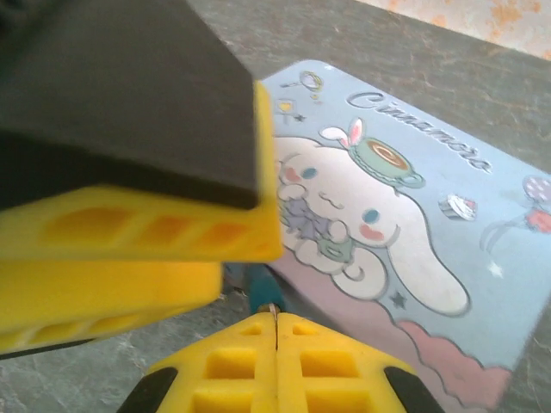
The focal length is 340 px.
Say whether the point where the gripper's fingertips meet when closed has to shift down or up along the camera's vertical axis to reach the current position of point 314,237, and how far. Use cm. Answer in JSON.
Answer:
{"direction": "up", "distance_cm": 2.2}

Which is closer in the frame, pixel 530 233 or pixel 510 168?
pixel 530 233

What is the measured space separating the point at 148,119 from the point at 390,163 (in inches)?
5.48

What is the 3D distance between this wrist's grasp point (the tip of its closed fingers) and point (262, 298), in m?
0.017

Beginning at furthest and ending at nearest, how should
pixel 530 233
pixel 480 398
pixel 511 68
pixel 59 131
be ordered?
pixel 511 68, pixel 530 233, pixel 480 398, pixel 59 131

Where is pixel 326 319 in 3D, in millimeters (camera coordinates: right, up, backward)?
(17, -41, -119)

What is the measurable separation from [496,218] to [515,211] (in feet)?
0.035

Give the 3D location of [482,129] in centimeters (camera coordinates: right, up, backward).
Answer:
(18.4, 6.7, -30.2)

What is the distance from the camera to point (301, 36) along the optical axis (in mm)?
404

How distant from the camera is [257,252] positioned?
0.070 metres

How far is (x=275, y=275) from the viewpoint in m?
0.127

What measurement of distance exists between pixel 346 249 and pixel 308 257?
1.5 centimetres

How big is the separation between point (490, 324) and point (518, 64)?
1.273ft

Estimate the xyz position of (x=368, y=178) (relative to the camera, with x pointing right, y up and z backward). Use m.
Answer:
(0.041, 0.012, -0.154)

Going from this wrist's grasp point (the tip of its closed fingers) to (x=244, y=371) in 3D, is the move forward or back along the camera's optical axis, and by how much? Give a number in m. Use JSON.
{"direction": "back", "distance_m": 0.020}

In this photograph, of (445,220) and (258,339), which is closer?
(258,339)

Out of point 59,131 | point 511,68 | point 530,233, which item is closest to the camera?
point 59,131

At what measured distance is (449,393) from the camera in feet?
0.352

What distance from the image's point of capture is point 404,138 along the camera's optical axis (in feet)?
0.561

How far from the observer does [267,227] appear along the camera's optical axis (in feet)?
0.205

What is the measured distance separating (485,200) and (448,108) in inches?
8.19

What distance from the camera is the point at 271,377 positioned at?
6.1 centimetres

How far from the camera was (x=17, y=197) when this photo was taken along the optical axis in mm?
32

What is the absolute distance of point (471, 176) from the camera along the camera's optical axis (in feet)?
0.509

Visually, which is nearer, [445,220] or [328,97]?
[445,220]

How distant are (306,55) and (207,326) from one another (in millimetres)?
310

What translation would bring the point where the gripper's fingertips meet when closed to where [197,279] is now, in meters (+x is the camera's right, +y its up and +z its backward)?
(-0.024, 0.013, -0.004)
